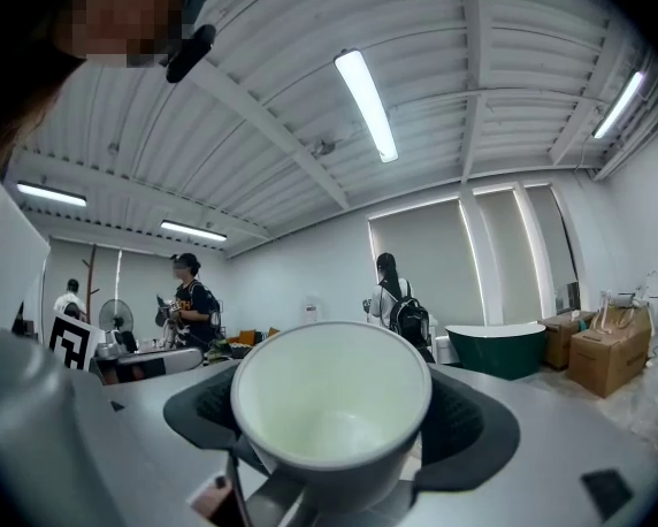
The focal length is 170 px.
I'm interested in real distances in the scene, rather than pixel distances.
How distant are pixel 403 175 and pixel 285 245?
2.87 metres

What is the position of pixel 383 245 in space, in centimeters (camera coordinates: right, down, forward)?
(99.3, -33.1, 309.9)

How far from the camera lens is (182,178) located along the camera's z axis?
2.04 metres

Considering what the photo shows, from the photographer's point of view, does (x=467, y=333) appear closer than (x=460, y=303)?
Yes

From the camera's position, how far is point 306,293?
3.61 meters

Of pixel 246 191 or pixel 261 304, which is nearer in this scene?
pixel 246 191

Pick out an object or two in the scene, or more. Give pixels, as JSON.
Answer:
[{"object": "mug", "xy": [328, 411]}]

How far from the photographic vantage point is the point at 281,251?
411.9 centimetres

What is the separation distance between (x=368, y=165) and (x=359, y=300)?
2253mm

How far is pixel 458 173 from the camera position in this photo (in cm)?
228.7

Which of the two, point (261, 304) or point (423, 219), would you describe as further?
point (261, 304)

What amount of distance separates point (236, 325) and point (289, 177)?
429.4 centimetres

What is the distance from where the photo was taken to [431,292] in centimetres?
259.8

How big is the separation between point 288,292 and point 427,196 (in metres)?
3.42

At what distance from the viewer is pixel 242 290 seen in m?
4.63

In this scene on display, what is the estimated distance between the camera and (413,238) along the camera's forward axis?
286.9cm

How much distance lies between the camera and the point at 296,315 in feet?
11.99

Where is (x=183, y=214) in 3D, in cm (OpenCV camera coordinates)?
(-260.8, -91.9, 259.0)
